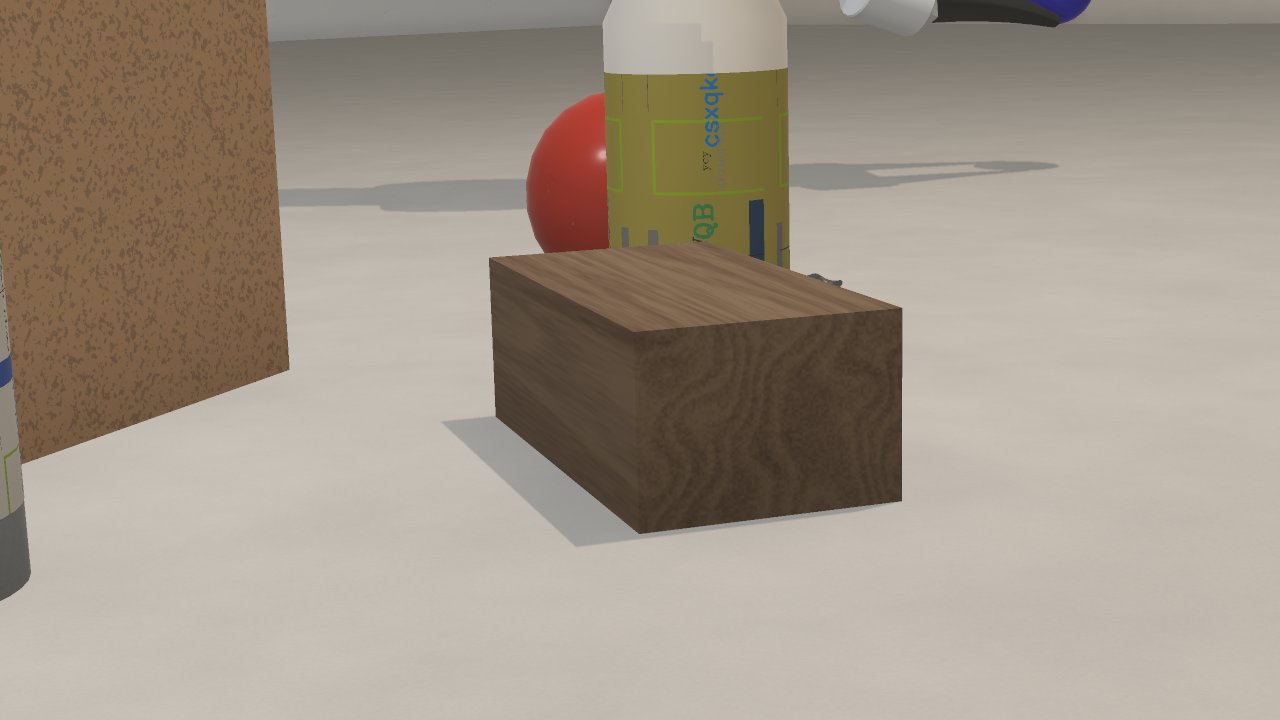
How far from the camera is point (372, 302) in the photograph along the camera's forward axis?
66.2cm

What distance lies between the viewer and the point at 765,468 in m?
0.384

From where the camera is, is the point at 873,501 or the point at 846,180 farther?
the point at 846,180

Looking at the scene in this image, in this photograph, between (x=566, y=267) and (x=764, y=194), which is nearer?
(x=566, y=267)

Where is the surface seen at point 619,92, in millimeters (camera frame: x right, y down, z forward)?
(-6, -75, 526)

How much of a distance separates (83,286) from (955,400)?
222mm

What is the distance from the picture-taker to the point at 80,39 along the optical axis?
18.03 inches

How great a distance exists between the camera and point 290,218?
910mm

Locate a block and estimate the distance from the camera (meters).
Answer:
(698, 382), 0.375 meters

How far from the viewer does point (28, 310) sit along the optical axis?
446 millimetres

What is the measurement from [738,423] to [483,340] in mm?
218

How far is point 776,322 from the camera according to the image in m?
0.379

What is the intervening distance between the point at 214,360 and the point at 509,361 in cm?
9.9

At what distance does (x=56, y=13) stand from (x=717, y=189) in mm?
180

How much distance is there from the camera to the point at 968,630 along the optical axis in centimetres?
31.7

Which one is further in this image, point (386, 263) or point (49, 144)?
point (386, 263)

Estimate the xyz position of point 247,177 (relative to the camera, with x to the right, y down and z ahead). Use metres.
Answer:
(-0.110, -0.051, 0.525)

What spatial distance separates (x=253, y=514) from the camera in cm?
39.9
